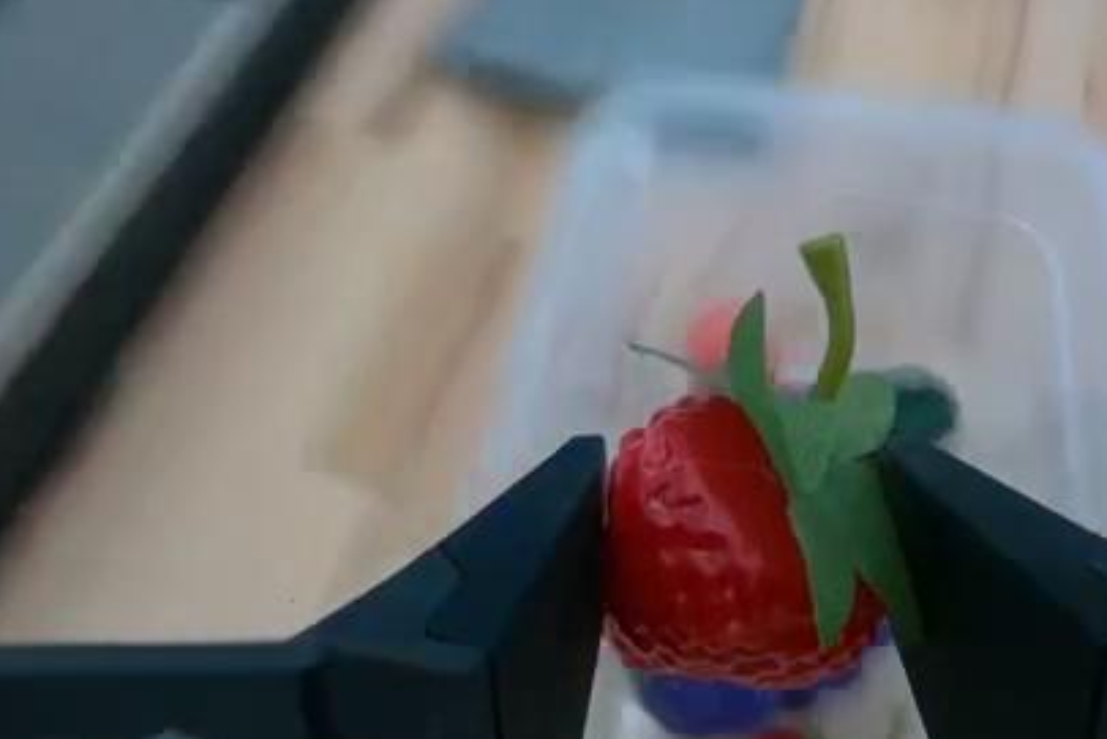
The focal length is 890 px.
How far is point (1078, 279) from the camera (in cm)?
28.5
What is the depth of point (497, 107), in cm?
33.5
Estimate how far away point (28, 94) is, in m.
1.602
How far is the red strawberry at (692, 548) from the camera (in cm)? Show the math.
True size ≈ 3.1 cm
Edges: (621, 449), (793, 688)
Apparent size = √((793 − 621)² + (688 − 449)²) = 294 px
Distance from the camera = focal length × true size ÷ apparent size = 890 × 3.1 ÷ 294 = 9.4 cm
